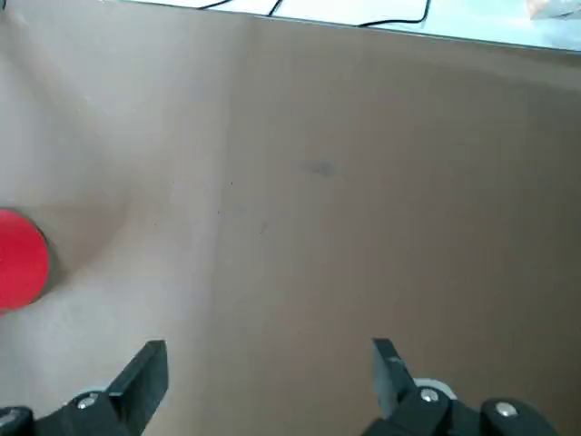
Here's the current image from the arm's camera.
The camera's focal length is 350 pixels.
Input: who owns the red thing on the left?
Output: Can't tell who owns it from a photo.
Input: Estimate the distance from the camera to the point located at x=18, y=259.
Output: The camera sees the point located at x=18, y=259 at a depth of 552 millimetres.
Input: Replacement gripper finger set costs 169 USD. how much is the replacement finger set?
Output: It's 169 USD.
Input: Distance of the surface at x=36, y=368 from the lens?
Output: The surface at x=36, y=368 lies at roughly 632 millimetres from the camera.
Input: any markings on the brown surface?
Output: Yes, it's mostly plain with a faint dark smudge and a few tiny specks.
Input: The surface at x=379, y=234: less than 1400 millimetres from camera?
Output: yes
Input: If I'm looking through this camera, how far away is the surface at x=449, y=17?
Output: The depth at the surface at x=449, y=17 is 645 millimetres.
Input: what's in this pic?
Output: A plain brownish surface with a round red object at the left edge, black gripper fingers at the bottom, and a pale strip with dark cables along the top.
